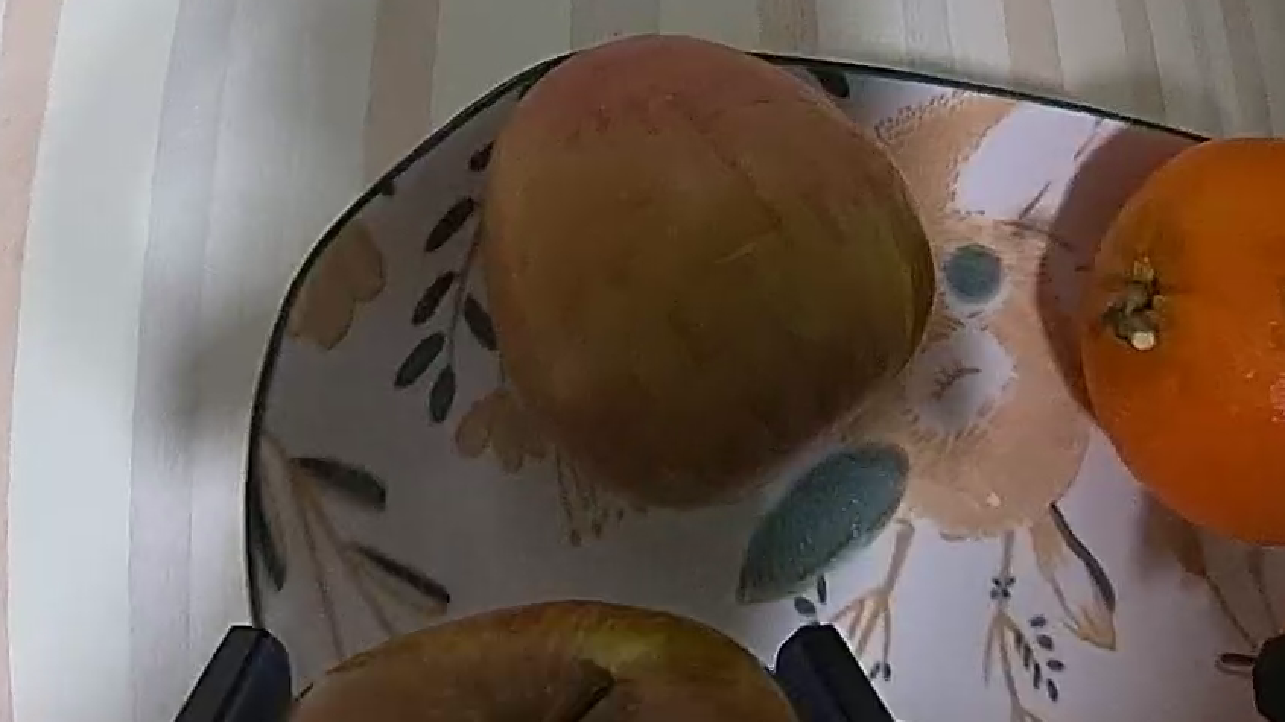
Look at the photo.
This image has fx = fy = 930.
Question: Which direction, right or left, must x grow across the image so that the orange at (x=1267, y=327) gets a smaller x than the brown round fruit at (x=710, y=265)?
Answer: left

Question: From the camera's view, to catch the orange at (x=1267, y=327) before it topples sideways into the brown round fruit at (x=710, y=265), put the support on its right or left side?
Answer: left

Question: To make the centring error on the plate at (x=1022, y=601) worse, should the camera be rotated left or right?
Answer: left

